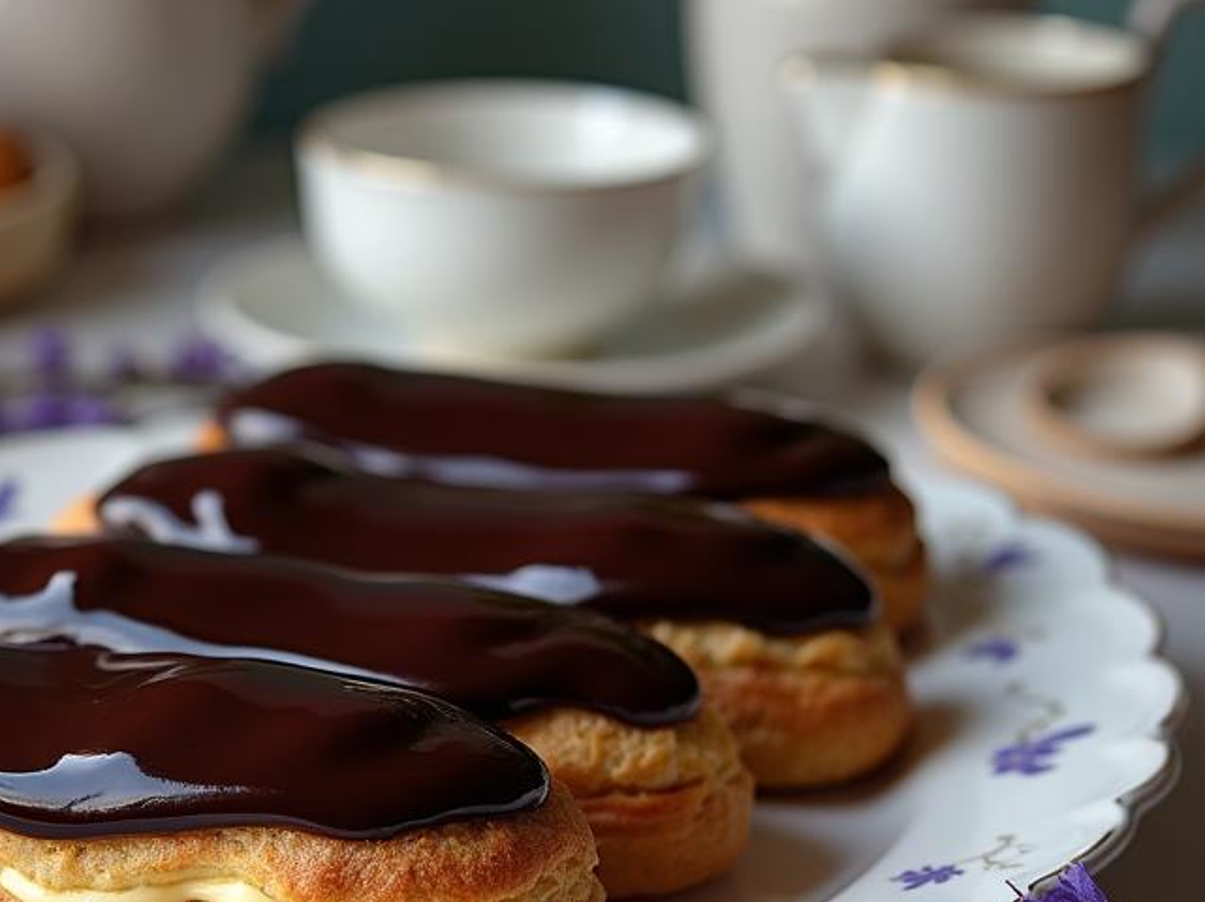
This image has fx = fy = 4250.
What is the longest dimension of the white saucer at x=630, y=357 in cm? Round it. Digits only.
16

